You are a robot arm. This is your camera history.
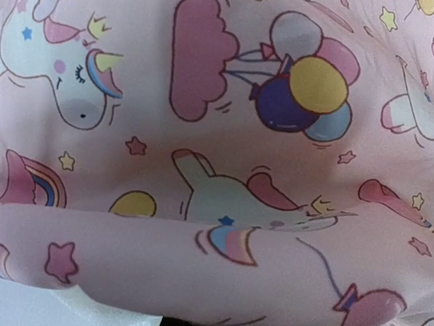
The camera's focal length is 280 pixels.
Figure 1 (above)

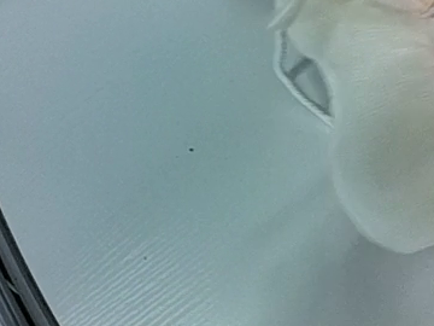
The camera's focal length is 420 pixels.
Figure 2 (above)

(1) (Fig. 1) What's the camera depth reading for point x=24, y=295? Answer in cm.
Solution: Approx. 20.6 cm
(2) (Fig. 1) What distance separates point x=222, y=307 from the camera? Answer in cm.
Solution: Approx. 6.4 cm
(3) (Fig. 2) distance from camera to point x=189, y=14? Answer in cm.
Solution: Approx. 29.8 cm
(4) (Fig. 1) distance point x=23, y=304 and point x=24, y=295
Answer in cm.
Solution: Approx. 1.2 cm
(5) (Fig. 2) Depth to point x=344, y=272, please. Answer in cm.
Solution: Approx. 21.5 cm
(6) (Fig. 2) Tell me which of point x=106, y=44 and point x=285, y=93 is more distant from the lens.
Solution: Point x=106, y=44
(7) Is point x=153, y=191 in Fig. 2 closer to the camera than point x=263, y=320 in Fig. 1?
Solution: No
